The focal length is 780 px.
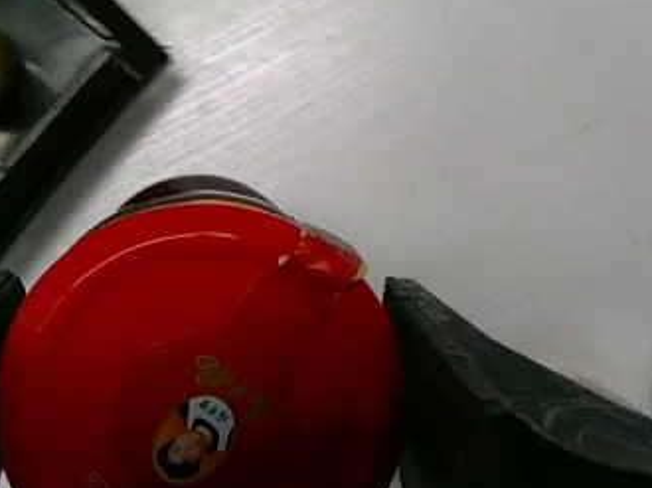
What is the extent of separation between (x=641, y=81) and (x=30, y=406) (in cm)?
29.8

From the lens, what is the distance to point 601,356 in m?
0.341

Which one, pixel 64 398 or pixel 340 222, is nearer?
pixel 64 398

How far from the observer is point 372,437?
0.124 meters

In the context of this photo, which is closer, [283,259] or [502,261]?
[283,259]

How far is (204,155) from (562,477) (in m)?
0.267

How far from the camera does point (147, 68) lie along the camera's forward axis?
0.952 feet

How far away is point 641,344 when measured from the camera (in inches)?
13.49

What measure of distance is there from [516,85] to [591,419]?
268mm

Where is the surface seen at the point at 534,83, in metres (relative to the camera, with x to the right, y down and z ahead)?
(0.086, -0.067, 0.334)

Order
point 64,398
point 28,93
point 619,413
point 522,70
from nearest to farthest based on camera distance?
point 619,413, point 64,398, point 28,93, point 522,70

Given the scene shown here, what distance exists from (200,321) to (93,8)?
0.598 feet

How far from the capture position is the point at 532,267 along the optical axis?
0.337 meters

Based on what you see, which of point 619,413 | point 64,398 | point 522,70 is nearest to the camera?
point 619,413

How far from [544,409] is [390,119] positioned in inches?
9.96

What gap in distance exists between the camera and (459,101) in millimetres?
332

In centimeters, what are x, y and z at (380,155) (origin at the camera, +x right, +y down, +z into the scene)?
(2.2, -3.8, 33.0)

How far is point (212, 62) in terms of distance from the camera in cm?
32.2

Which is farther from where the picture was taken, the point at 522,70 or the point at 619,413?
the point at 522,70

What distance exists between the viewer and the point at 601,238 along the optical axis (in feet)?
1.112

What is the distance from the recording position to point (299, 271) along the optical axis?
0.119 m

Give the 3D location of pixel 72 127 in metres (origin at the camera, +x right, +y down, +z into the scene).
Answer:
(-0.096, -0.044, 0.283)

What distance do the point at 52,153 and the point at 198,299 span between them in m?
0.190
